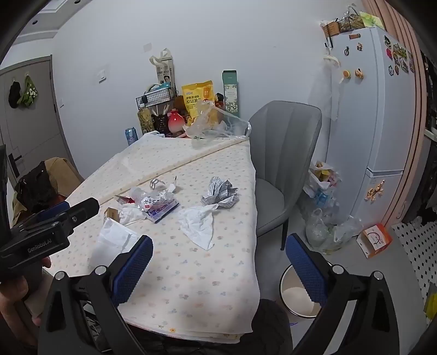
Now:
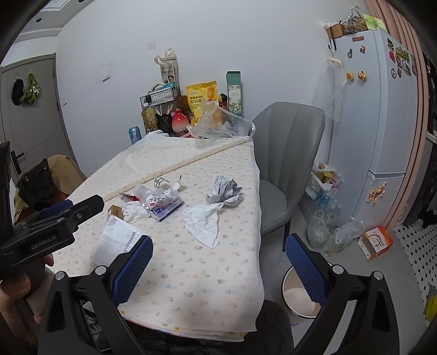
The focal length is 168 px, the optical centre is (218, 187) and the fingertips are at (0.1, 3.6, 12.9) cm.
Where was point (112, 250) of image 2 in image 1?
[109, 252]
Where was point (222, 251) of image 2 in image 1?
[217, 252]
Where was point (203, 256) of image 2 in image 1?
[198, 258]
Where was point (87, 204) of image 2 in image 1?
[83, 206]
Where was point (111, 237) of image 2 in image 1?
[108, 239]
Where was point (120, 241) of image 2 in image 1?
[116, 244]
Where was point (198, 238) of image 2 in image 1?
[193, 240]
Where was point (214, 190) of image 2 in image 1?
[209, 191]
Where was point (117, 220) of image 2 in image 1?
[113, 222]
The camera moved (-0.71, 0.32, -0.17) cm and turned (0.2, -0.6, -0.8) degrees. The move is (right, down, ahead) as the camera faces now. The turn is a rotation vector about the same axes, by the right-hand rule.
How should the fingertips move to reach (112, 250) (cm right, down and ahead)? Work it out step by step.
Match in image 1: (109, 252)
Lens distortion: too large to triangulate
Depth by eye ≈ 25.7 cm
Right of the camera ≈ -20.1 cm
Down from the camera ≈ 11.9 cm
From the fingertips = (right, down, depth) - fingertips = (-20.1, 11.9, 25.7) - (0.1, 3.6, 12.9) = (-20.2, 8.3, 12.8) cm
Between the fingers? no
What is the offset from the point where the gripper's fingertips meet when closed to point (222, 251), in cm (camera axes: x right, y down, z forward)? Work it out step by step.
Match in image 1: (217, 252)
Lens distortion: small
With the camera's turn undone = (217, 252) rotated by (-0.2, 0.6, 0.8) degrees = (218, 253)
Disparity in x = 218 - 222 = -4 px, too small to triangulate
Depth by eye ≈ 26.3 cm
Right of the camera ≈ 0.7 cm
Down from the camera ≈ 10.5 cm
From the fingertips = (right, down, depth) - fingertips = (0.7, 10.5, 26.3) - (0.1, 3.6, 12.9) = (0.6, 6.9, 13.4) cm
Between the fingers? no
